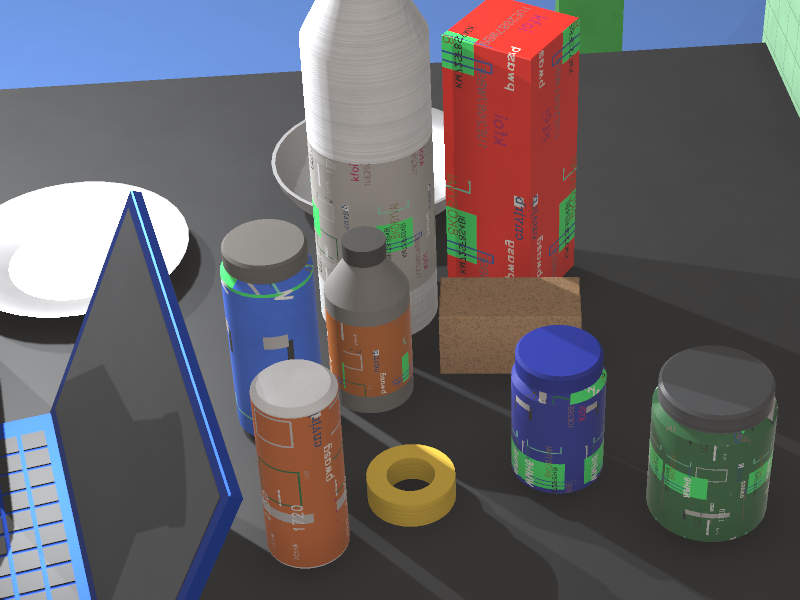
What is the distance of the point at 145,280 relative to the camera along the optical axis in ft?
3.569

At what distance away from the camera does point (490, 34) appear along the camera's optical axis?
1219 mm

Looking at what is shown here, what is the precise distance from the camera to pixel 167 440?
1.008 meters

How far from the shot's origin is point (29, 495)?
3.816 feet

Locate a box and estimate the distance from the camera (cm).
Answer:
[510, 140], 123.8 cm

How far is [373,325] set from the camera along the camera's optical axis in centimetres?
118.7

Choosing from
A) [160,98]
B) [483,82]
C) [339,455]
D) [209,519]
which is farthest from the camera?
[160,98]

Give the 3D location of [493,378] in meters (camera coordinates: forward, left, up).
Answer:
(1.259, -0.067, -0.056)

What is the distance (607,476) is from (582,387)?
9.5 centimetres

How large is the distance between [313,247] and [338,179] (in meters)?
0.185

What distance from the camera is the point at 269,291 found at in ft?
3.709

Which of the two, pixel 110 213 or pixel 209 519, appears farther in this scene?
pixel 110 213

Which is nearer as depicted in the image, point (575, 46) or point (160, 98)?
point (575, 46)

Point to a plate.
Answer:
[71, 244]

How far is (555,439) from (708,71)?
0.578 meters

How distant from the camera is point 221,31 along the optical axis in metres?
3.325

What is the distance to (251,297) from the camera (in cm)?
113.3

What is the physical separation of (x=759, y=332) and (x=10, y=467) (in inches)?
21.31

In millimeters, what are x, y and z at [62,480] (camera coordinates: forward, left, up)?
(1173, 224, -120)
